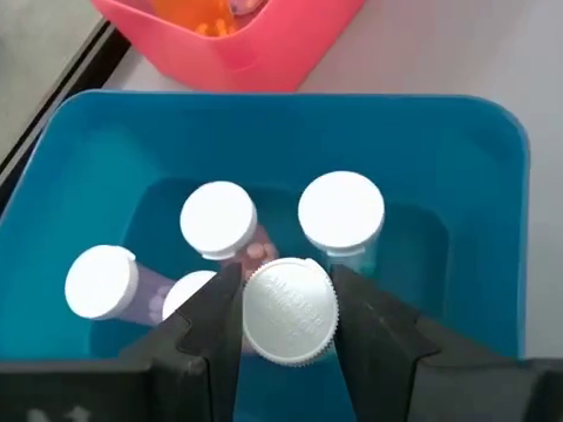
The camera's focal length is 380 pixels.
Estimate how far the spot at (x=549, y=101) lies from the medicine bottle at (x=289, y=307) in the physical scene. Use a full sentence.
The distance from the medicine bottle at (x=289, y=307) to the spot at (x=549, y=101) is 17.1 cm.

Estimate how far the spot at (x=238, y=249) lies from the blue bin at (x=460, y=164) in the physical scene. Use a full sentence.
The distance from the blue bin at (x=460, y=164) to the spot at (x=238, y=249) is 8.8 cm.

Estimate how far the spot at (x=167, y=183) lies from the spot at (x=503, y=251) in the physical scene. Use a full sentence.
The distance from the spot at (x=503, y=251) to the spot at (x=167, y=183) is 16.8 cm.

